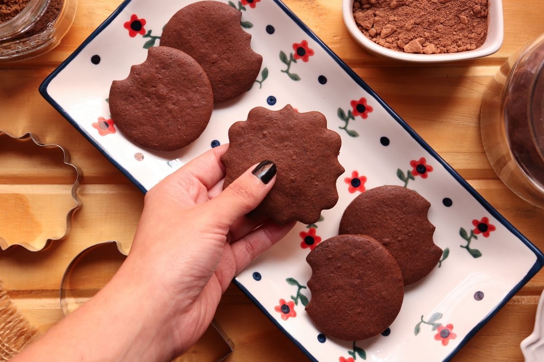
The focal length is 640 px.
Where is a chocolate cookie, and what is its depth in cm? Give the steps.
Location: (290, 159)
Opposite edges: (248, 114), (328, 207)
Apparent size = sqrt((328 - 248)^2 + (207 - 114)^2) = 123 px
Physical size ≈ 8.0 cm
Distance from the camera = focal length * physical size / apparent size = 640 * 8.0 / 123 = 41.6 cm
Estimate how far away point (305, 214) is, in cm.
41.5
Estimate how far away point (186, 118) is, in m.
0.432
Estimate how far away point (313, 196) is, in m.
0.413
